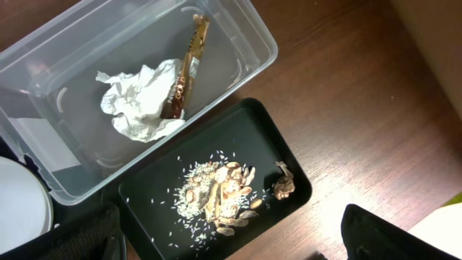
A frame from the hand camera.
1. Based on this wrist cam shot, is the gold-brown wrapper at (175,103) left of where the TCP is now? (Y/N)
Y.
2. Along the approach direction, how far must the gripper still advance to reach the gold-brown wrapper at (175,103)? Measure in millimetres.
Around 245mm.
